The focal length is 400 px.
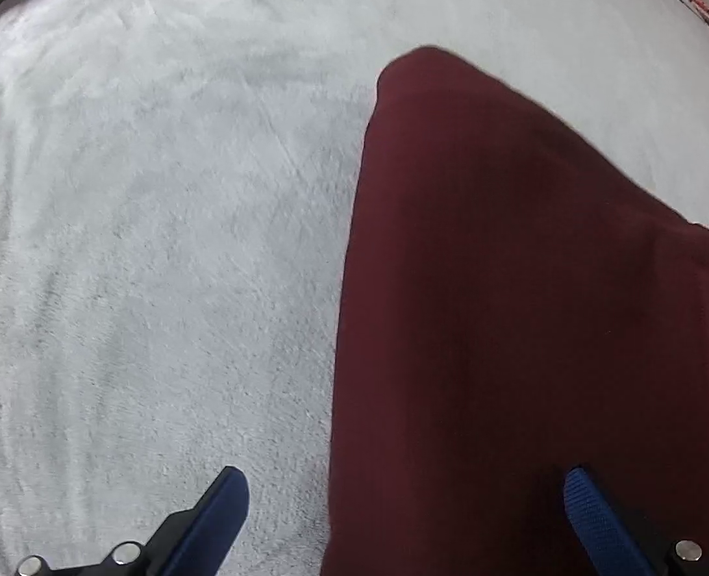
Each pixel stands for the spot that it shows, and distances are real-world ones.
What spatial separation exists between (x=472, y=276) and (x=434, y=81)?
9.2 cm

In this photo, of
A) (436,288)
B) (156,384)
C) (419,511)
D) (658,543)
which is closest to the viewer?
(658,543)

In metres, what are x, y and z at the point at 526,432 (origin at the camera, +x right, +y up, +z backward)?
(0.051, -0.042, -0.106)

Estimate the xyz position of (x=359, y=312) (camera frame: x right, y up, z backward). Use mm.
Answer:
(1, -7, -122)

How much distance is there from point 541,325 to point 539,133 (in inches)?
3.42

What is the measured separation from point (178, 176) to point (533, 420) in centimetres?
18.6

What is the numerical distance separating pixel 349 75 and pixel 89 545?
0.955 feet

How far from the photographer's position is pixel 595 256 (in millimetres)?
133

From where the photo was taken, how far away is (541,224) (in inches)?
5.23

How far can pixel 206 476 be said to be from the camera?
13.4cm

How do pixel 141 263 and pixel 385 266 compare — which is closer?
pixel 385 266

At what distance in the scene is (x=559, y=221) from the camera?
13.5 cm

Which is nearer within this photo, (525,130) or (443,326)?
(443,326)

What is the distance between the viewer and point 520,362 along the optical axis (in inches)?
4.47

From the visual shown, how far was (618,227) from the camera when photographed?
0.142 meters

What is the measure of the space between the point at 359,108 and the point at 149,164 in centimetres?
12.0

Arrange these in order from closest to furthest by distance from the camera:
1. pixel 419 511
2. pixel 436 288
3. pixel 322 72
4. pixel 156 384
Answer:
pixel 419 511 → pixel 436 288 → pixel 156 384 → pixel 322 72

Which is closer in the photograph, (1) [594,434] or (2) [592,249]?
(1) [594,434]

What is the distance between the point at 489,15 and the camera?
31.9cm

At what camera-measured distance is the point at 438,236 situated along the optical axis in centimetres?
12.4

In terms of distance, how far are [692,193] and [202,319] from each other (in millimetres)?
395

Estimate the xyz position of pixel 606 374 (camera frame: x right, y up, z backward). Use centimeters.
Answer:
(8.8, -2.8, -11.7)

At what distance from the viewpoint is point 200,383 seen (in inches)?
5.77
